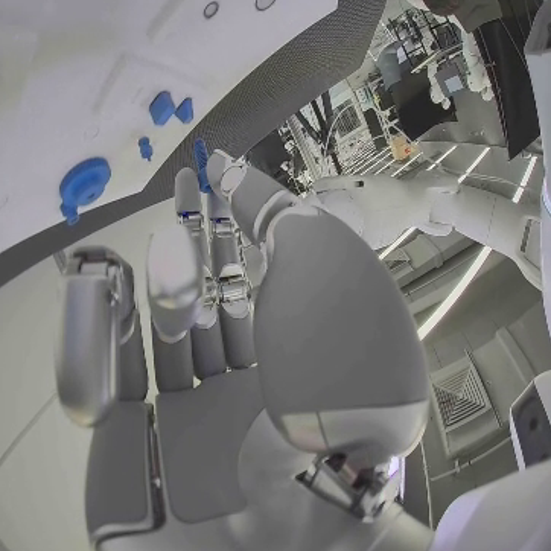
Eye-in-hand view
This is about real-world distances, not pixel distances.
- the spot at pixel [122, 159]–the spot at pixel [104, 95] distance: 11.0cm.
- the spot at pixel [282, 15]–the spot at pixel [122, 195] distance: 31.5cm.
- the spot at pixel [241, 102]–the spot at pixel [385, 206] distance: 28.5cm.
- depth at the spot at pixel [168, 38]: 9.0cm.
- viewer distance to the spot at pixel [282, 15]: 13.1cm.
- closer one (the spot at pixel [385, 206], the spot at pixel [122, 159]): The spot at pixel [122, 159].
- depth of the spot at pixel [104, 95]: 9.2cm.
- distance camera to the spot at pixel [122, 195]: 27.0cm.
